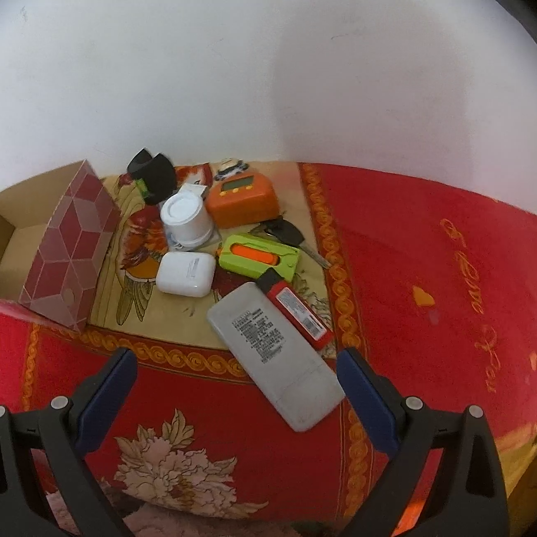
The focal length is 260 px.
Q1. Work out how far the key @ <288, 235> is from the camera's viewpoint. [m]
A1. 0.262

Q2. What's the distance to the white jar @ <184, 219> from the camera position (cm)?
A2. 23.4

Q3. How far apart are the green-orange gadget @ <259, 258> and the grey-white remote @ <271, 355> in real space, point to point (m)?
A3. 0.092

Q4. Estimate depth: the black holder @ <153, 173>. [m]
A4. 0.276

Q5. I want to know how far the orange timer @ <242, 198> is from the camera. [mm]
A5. 240

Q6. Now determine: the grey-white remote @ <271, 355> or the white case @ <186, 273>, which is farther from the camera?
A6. white case

